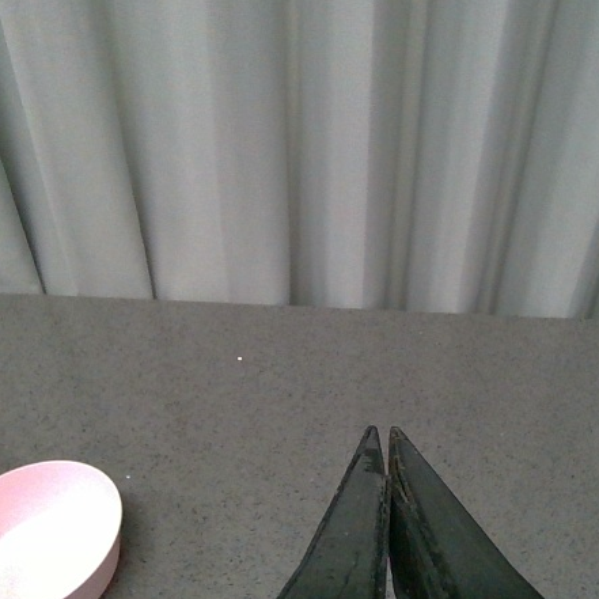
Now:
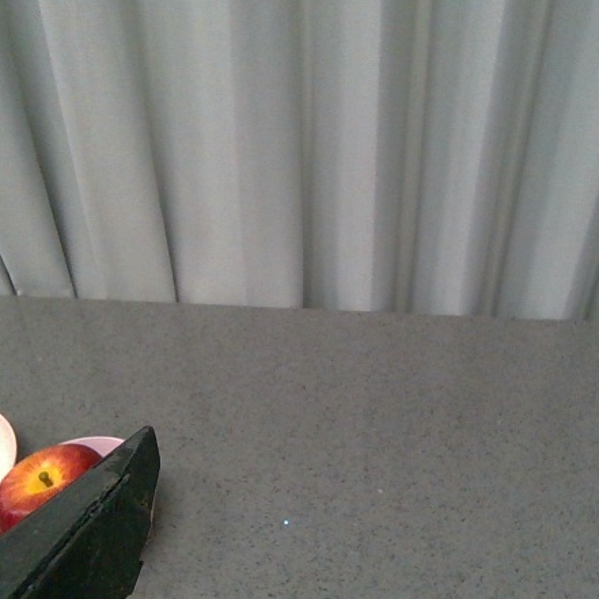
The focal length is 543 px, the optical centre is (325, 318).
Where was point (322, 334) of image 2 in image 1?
[310, 335]
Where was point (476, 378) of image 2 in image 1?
[476, 384]
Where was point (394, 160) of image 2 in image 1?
[388, 146]
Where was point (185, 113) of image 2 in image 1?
[158, 93]
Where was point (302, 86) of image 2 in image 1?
[287, 63]
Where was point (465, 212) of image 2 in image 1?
[464, 203]
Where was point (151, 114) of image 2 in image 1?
[120, 94]
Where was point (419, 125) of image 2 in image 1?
[415, 108]
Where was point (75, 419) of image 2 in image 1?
[37, 433]
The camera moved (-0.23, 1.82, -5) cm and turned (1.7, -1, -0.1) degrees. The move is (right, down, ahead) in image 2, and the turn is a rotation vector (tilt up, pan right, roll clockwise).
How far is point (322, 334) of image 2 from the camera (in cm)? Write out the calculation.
Match in image 1: (310, 335)
Lens distortion: small
With the camera's turn undone = (310, 335) rotated by (-1.7, 1, 0.1) degrees = (319, 351)
Disparity in y = 351 − 334 = 17 px
Pixels from centre = 351 − 318 = 33 px
Depth = (focal length × move down − pixels from centre × move ahead) / disparity = (543 × 1.82 − 33 × (-5)) / 17 = (988.26 − (-165)) / 17 = 1153.26 / 17 = 67.8 cm
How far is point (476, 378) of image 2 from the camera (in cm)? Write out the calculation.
Match in image 1: (476, 384)
Lens distortion: small
With the camera's turn undone = (476, 384) rotated by (-1.7, 1, 0.1) degrees = (487, 401)
Disparity in y = 401 − 378 = 23 px
Pixels from centre = 401 − 318 = 83 px
Depth = (focal length × move down − pixels from centre × move ahead) / disparity = (543 × 1.82 − 83 × (-5)) / 23 = (988.26 − (-415)) / 23 = 1403.26 / 23 = 61.0 cm
